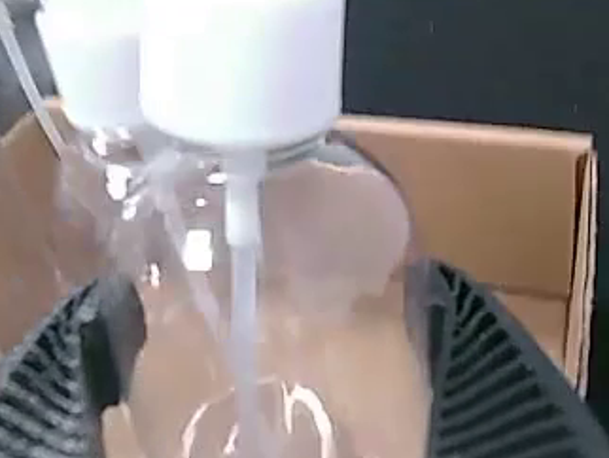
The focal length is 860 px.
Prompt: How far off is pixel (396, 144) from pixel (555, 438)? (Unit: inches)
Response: 4.9 in

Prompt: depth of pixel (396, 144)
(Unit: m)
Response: 0.213 m

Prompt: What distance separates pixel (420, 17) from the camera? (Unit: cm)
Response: 33.6 cm

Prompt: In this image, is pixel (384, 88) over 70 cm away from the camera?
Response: no

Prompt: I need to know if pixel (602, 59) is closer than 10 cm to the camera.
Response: no

